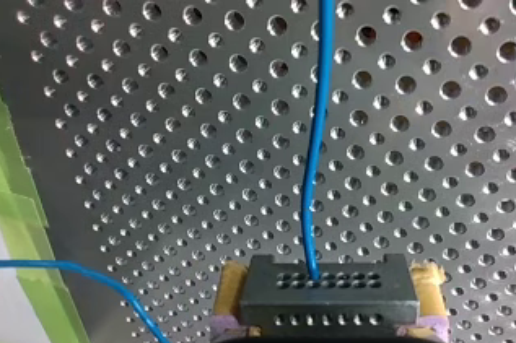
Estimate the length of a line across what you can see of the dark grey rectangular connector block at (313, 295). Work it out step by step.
Physical span ≈ 4.0 cm
Opposite edges: (243, 295), (415, 295)
Span in the image = 415 − 243 = 172 px
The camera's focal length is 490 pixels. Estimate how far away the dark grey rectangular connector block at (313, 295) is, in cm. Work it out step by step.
Depth = focal length × physical span ÷ span in the image = 490 × 4.0 ÷ 172 = 11.4 cm
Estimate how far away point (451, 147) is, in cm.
24.0
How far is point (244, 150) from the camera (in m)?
0.267
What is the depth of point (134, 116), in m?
0.269
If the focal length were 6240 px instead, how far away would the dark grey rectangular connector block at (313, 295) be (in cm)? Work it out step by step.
Depth = focal length × physical span ÷ span in the image = 6240 × 4.0 ÷ 172 = 145.1 cm
